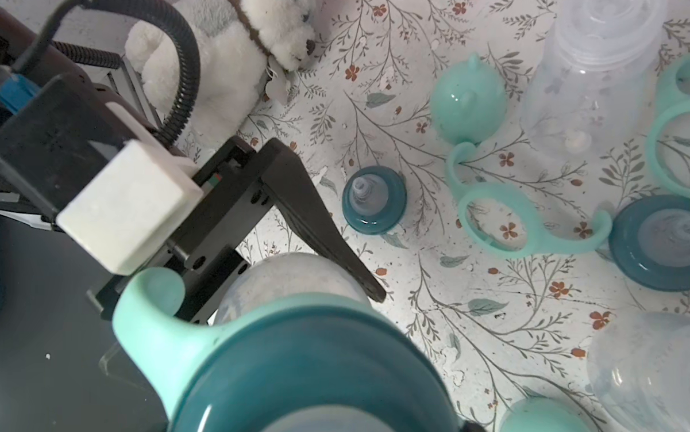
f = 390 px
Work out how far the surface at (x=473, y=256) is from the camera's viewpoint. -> I'd say 360 mm.
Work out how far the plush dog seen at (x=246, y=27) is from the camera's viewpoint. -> I'd say 426 mm.
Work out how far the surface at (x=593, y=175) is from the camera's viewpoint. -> I'd say 344 mm.
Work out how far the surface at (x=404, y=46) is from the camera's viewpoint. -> I'd say 438 mm.
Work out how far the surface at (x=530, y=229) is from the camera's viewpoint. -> I'd say 300 mm.
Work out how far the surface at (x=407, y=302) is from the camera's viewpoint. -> I'd say 370 mm.
